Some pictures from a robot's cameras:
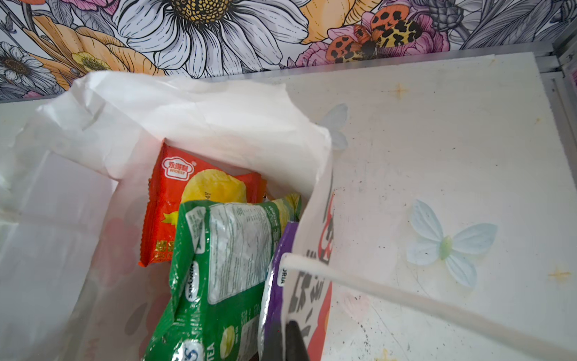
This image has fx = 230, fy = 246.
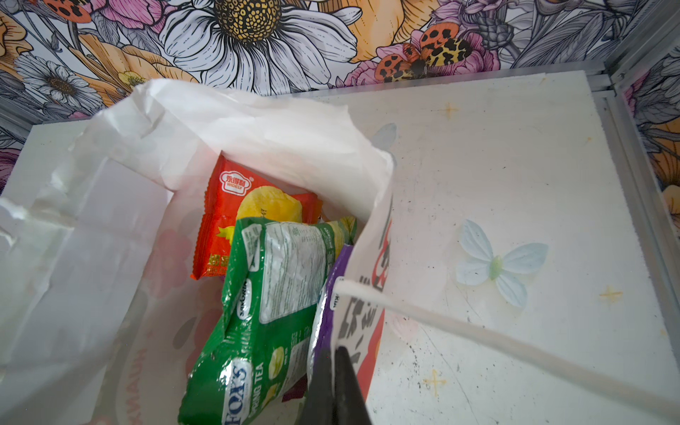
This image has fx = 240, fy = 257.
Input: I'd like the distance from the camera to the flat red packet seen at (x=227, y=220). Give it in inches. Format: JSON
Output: {"result_in": 7.2}
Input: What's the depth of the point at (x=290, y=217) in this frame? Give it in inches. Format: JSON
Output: {"result_in": 7.9}
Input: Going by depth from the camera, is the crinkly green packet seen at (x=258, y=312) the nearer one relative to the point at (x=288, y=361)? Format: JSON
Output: {"result": true}
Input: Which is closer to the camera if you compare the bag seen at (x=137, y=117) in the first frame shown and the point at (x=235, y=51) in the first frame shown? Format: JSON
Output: {"result": "bag seen at (x=137, y=117) in the first frame shown"}
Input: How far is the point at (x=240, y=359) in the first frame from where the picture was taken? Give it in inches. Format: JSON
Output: {"result_in": 5.8}
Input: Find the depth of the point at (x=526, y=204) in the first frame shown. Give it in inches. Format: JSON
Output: {"result_in": 12.3}
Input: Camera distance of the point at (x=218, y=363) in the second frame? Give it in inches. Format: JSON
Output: {"result_in": 5.2}
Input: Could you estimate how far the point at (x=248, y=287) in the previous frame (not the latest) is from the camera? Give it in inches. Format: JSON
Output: {"result_in": 5.9}
